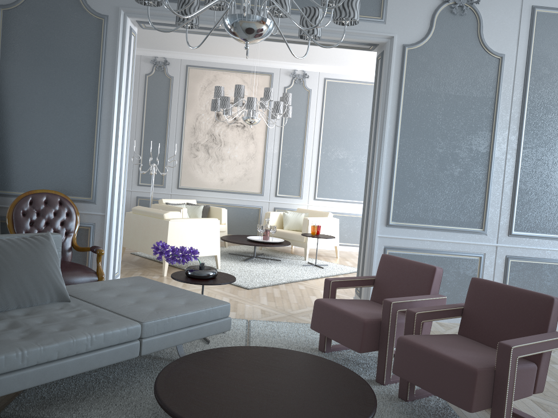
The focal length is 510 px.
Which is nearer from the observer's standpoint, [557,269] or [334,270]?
[557,269]

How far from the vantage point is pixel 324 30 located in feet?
12.8

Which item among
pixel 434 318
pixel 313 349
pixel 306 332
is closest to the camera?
pixel 434 318

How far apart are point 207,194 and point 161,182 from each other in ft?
2.30

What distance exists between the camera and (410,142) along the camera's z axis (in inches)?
158

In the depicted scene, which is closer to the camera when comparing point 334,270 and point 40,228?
point 40,228

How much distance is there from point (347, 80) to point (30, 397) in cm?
635

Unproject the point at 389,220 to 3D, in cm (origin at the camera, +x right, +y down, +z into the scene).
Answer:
(88, 9, 403)

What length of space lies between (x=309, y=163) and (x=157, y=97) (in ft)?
8.03

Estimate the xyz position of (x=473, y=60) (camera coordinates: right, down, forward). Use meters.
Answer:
(1.54, -1.18, 3.99)

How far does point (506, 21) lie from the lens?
3979 millimetres

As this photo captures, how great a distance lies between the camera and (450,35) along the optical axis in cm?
396

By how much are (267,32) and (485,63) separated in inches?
98.2

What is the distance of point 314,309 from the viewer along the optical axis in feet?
9.93

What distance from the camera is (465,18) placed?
3960mm

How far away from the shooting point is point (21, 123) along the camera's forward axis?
384cm

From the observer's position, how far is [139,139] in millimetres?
7468

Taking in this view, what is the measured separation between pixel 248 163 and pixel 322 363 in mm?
5465

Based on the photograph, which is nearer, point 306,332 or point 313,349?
point 313,349

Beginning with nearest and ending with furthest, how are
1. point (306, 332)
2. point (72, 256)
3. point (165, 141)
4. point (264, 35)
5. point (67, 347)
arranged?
point (67, 347) < point (264, 35) < point (306, 332) < point (72, 256) < point (165, 141)

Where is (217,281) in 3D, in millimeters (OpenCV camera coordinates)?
(-379, 448, 3117)

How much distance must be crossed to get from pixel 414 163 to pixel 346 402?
2.48 metres

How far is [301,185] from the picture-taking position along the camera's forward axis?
301 inches
